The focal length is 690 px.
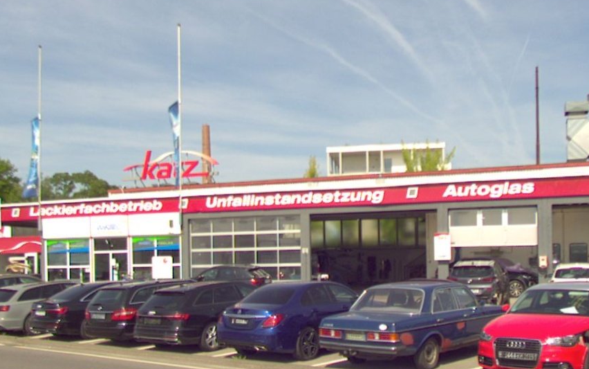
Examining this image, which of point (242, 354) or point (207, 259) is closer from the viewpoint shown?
point (242, 354)

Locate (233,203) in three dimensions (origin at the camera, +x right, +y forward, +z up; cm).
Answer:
(-266, 2990, -80)

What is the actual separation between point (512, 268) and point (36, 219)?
72.0 ft

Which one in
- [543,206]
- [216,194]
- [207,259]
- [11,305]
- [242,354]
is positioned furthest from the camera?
[207,259]

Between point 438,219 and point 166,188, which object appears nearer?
point 438,219

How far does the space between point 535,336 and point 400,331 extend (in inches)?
81.0

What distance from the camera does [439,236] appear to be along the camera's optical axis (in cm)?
3289

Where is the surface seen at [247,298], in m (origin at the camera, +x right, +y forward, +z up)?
(-0.92, 13.44, -2.19)

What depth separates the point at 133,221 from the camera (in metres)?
31.4

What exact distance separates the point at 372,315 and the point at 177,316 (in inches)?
188

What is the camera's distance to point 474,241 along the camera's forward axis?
2671 centimetres

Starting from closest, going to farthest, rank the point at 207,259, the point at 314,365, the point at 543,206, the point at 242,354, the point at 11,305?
1. the point at 314,365
2. the point at 242,354
3. the point at 11,305
4. the point at 543,206
5. the point at 207,259

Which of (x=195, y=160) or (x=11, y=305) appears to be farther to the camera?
(x=195, y=160)

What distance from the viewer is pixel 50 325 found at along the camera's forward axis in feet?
56.5

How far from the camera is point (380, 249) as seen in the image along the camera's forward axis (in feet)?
150

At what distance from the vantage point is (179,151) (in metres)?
30.9

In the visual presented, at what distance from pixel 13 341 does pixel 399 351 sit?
35.8 ft

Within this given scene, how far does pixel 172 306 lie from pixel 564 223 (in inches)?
872

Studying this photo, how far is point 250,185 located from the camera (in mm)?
36200

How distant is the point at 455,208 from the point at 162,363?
17.2 m

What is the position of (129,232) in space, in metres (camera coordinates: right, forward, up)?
(-7.55, 31.47, -2.17)

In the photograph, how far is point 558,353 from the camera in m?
9.59

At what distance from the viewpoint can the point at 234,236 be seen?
35.8m
